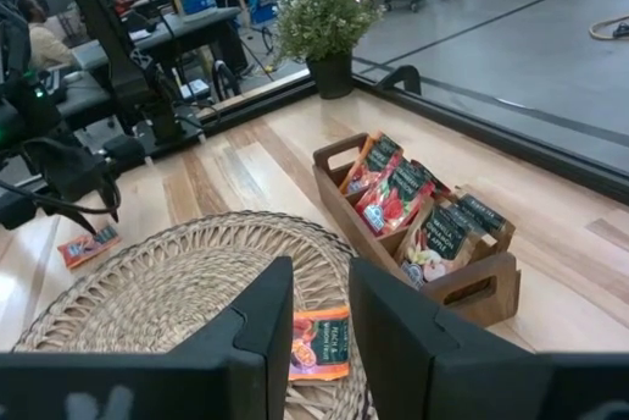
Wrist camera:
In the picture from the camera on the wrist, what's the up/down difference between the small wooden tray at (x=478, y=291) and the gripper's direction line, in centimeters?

down by 10.2

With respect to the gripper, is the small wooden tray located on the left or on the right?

right

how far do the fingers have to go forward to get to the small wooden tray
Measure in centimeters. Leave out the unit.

14.5

